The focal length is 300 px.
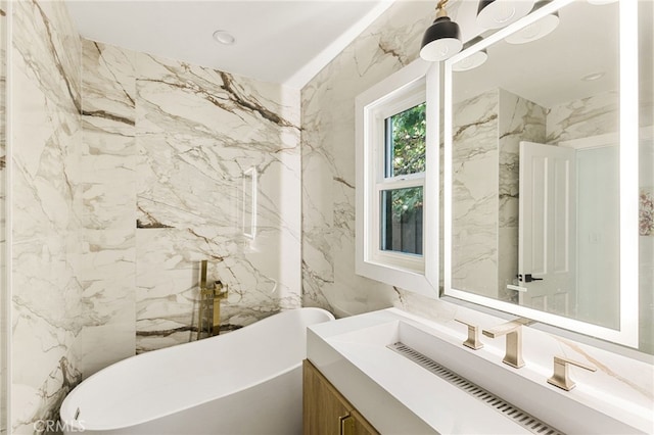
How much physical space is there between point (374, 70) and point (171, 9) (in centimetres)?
117

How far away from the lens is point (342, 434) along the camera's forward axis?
0.98 metres

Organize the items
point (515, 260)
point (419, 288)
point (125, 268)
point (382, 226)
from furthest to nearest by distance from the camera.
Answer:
point (125, 268), point (382, 226), point (419, 288), point (515, 260)

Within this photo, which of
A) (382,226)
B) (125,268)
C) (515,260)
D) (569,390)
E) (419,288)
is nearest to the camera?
(569,390)

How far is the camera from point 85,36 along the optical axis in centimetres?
190

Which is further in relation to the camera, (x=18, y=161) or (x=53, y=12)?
(x=53, y=12)

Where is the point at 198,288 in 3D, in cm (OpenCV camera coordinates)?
(-96, 53, 223)

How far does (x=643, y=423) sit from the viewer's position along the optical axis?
2.17ft

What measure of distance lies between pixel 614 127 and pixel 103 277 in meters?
2.60

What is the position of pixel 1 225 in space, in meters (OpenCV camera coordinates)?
(-1.06, 0.02, 0.97)

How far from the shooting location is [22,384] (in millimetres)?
1095

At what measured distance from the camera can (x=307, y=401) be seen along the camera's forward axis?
1240 mm

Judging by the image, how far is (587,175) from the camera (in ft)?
2.71

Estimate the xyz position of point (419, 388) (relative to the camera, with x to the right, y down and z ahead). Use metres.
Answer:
(0.28, 0.52, 0.91)

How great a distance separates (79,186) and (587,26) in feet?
8.20

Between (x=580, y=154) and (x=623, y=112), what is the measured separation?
0.13 meters

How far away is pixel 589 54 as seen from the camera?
829mm

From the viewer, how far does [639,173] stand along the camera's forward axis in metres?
0.74

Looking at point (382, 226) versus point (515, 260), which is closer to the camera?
point (515, 260)

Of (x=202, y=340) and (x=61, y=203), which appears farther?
(x=202, y=340)

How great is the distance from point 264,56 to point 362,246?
1.51 meters

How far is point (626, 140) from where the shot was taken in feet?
2.47

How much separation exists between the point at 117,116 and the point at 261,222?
3.98 ft
